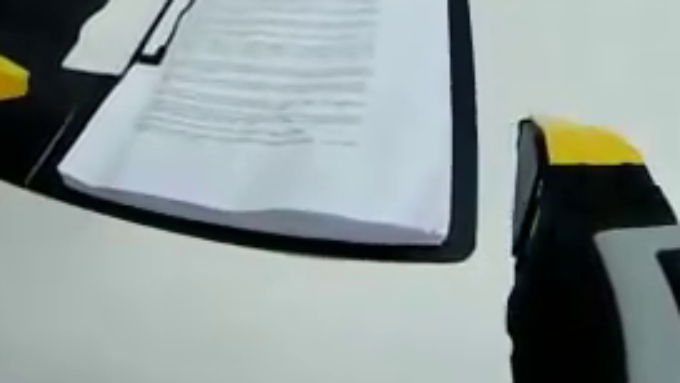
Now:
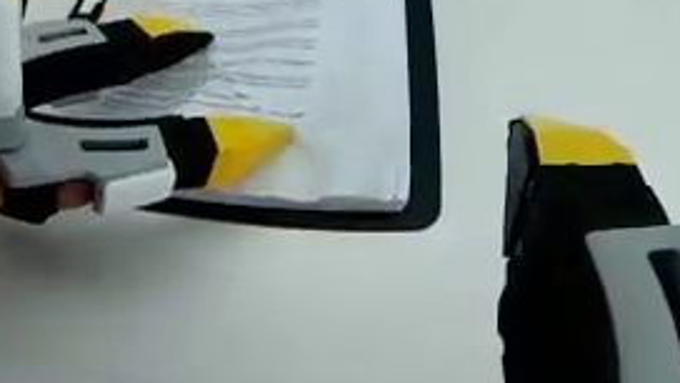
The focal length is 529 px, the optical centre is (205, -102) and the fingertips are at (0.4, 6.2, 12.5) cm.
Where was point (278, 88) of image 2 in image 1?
[332, 127]
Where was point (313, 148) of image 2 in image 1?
[361, 184]
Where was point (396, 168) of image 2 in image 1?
[437, 207]
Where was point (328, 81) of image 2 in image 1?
[378, 122]
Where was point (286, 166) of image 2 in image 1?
[334, 200]
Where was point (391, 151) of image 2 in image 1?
[433, 190]
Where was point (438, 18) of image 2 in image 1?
[479, 71]
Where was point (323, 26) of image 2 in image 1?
[374, 73]
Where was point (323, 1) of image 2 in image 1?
[375, 50]
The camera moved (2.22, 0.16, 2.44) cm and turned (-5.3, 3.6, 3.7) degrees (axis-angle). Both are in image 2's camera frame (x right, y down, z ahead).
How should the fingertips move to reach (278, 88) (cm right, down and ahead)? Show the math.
Match in image 1: (332, 127)
Lens distortion: too large to triangulate
Depth by eye: about 25.2 cm
Right of the camera: about 3.7 cm
Down from the camera: about 9.6 cm
Offset = (right, down, depth) - fingertips = (3.7, 9.6, 25.2) - (0.4, 6.2, 12.5) = (3.3, 3.4, 12.7) cm
Is that point where the fingertips would close? no
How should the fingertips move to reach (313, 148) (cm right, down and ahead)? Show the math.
Match in image 1: (361, 184)
Lens distortion: too large to triangulate
Depth by eye: about 21.7 cm
Right of the camera: about 4.9 cm
Down from the camera: about 11.4 cm
Offset = (right, down, depth) - fingertips = (4.9, 11.4, 21.7) - (0.4, 6.2, 12.5) = (4.5, 5.2, 9.2) cm
Is that point where the fingertips would close? no
